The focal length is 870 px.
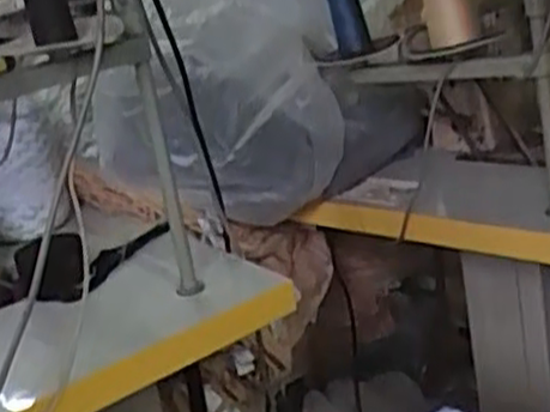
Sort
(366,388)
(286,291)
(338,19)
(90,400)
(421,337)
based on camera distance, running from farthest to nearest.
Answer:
1. (421,337)
2. (366,388)
3. (338,19)
4. (286,291)
5. (90,400)

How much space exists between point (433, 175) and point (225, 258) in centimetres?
33.6

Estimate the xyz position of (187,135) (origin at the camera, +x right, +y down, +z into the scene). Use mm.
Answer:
(-100, -80, 995)

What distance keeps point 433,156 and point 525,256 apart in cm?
29.7

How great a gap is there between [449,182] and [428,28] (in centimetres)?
20.1

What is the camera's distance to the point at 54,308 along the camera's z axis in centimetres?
92.6

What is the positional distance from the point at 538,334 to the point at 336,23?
0.47m

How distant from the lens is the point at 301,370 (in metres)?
1.53

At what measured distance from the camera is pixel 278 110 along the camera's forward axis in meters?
1.11

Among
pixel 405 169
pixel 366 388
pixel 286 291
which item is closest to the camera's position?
pixel 286 291

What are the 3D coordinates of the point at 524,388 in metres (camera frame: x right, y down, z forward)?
(0.344, 0.252, 1.206)

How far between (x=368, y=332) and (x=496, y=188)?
0.54 metres

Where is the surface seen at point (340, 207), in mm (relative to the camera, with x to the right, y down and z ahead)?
(83, 2, 1099)

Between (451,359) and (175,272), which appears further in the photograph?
(451,359)

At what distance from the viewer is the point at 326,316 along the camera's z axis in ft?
4.90

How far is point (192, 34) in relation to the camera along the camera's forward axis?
3.464 ft

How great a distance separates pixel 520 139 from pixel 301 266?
0.37 metres

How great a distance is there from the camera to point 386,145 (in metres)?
1.20

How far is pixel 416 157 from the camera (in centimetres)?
120.2

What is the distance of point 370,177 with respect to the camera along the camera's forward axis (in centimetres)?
121.2

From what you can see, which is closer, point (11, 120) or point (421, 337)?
point (11, 120)

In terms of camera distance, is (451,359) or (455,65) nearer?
(455,65)

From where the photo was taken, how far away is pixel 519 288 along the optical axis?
3.467 ft
